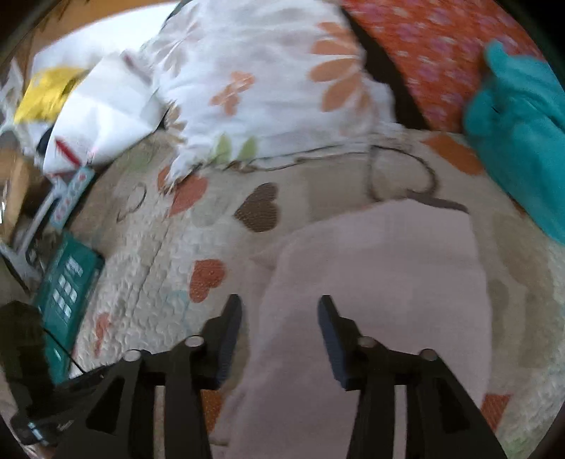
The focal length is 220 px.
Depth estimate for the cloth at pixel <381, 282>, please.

The distance from the camera to the cloth at pixel <381, 282> is 0.161 metres.

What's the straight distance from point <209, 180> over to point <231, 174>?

From point <209, 180> to point <231, 174> it is 0.045 metres.

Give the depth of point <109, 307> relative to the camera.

From the viewpoint of this photo, point <109, 307> is 0.299 metres away.

